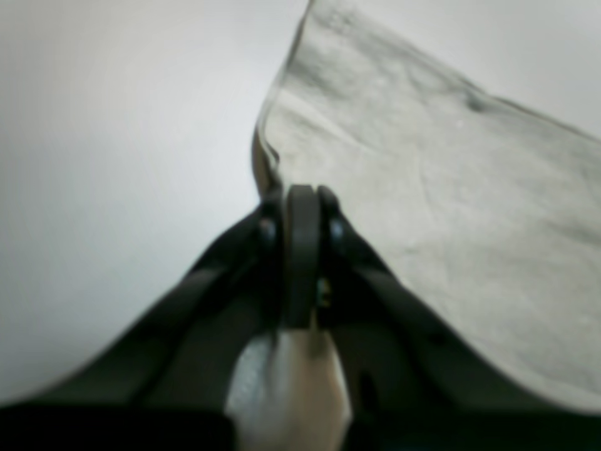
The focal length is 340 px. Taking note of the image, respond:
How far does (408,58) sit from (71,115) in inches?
5.43

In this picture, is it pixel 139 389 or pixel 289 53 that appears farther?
pixel 289 53

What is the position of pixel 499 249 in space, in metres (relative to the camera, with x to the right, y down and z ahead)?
(0.087, 0.011, 0.150)

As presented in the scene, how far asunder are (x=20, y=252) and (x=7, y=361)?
0.033m

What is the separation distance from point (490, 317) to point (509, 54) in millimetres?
121

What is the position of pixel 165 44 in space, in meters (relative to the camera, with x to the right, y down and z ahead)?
(-0.052, -0.069, 0.129)

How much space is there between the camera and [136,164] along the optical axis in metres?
0.117

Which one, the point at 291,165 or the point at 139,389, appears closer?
the point at 139,389

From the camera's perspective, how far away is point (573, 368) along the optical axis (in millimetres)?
145

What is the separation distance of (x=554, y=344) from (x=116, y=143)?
19.2 cm

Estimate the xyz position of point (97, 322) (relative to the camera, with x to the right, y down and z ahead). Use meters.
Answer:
(-0.065, 0.031, 0.107)

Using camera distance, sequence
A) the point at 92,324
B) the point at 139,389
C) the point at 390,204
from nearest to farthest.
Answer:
the point at 139,389, the point at 92,324, the point at 390,204

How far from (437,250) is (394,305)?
0.082 metres

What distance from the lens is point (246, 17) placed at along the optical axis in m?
0.138

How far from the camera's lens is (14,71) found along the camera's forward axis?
117mm

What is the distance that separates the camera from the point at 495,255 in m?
0.149

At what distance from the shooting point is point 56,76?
0.391ft

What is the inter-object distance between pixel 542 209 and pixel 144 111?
17.2cm

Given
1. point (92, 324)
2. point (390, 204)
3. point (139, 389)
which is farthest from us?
point (390, 204)

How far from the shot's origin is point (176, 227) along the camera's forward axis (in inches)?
4.58

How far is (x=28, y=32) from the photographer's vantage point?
0.121 m

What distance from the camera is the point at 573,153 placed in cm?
16.0

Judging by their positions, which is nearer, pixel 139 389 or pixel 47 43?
pixel 139 389
